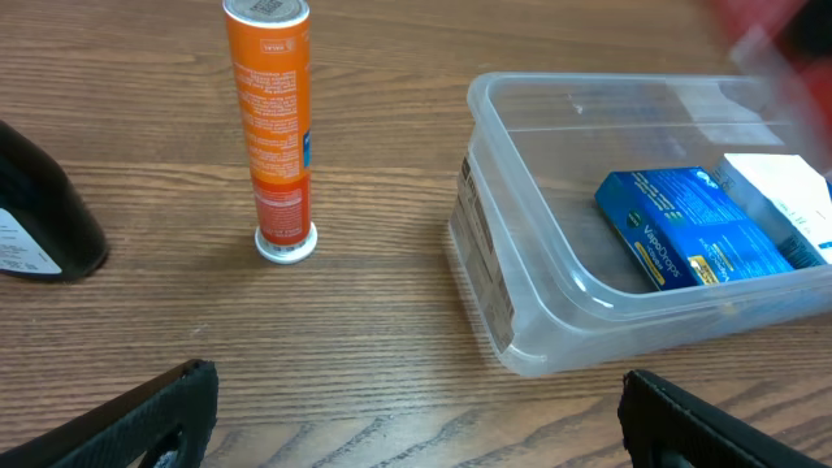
The container located at [570, 307] — depth?
(1) 24.3cm
(2) 15.7cm
(3) 10.2cm
(4) 6.6cm
2

Looking at this frame, should the TCP go left to align with the container located at [570, 307]?
(1) No
(2) Yes
1

